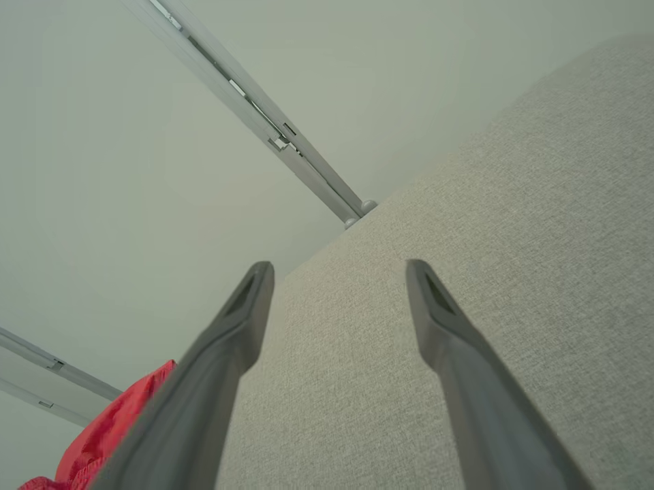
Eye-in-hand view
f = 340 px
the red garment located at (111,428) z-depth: 0.477 m.
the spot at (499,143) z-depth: 0.347 m.
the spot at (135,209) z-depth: 0.756 m.
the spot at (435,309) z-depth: 0.084 m.
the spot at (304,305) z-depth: 0.393 m.
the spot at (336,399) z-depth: 0.261 m.
